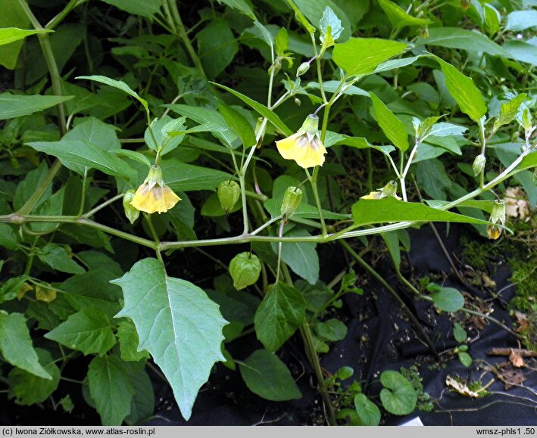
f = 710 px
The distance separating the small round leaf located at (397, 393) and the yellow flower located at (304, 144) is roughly 22.5 cm.
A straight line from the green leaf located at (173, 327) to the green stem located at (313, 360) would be 18.2 cm long.
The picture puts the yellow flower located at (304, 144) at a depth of 28.8 cm.
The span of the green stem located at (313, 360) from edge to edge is 0.5 cm.
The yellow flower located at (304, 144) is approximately 2.0 cm in width.
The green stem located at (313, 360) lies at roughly 44.0 cm from the camera.
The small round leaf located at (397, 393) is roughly 2.2 cm across.
